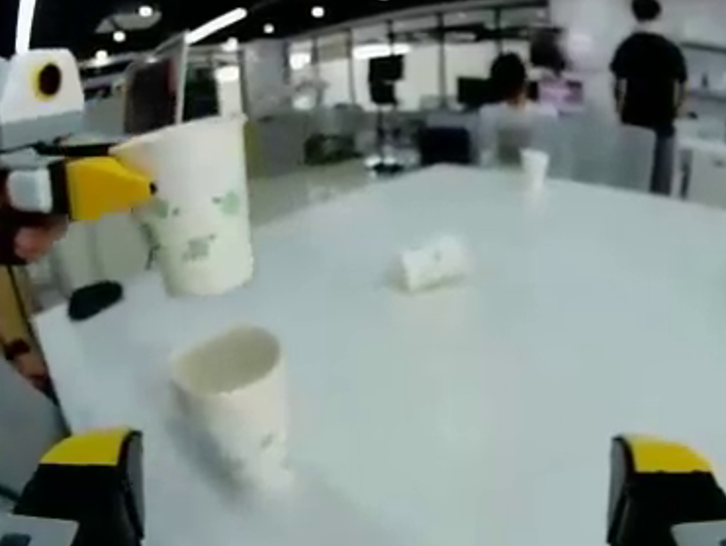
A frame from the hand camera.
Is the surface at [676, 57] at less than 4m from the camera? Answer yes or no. Yes
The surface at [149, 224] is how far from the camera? 0.176m
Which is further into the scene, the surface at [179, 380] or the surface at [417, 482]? The surface at [417, 482]
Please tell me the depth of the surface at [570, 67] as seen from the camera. 2.532m
